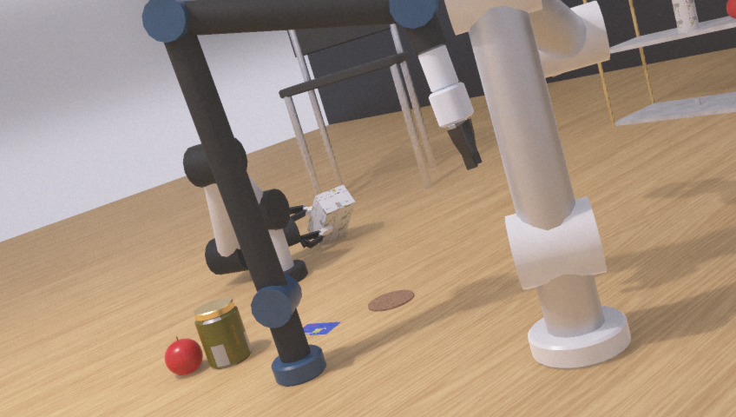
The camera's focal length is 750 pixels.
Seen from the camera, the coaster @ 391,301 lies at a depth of 1.51 m.
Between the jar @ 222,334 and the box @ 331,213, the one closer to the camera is the jar.
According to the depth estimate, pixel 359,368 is 1.24 m from the camera.
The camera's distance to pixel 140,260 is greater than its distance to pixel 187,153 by 1.11 m.
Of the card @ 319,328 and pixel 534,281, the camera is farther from the card @ 319,328.
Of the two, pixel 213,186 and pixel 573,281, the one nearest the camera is pixel 573,281.
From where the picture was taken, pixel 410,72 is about 2.85 m away.
